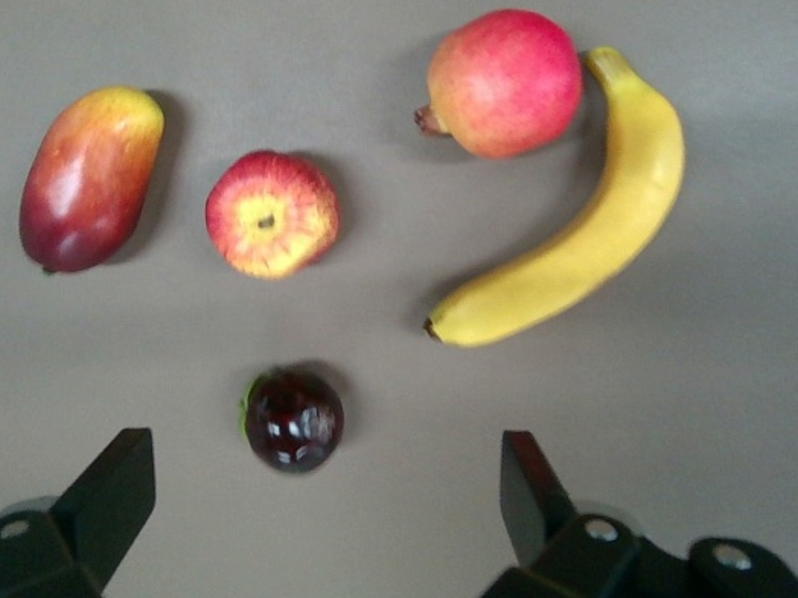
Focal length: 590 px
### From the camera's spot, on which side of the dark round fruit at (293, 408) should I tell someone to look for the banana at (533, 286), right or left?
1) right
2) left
1

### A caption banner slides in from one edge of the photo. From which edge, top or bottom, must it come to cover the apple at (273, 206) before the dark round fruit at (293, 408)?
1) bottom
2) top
2

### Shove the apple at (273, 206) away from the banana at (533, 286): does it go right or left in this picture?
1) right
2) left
2

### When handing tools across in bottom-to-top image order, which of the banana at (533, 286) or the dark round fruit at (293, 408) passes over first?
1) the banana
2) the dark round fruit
2

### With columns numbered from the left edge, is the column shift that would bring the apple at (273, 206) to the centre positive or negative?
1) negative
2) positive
2

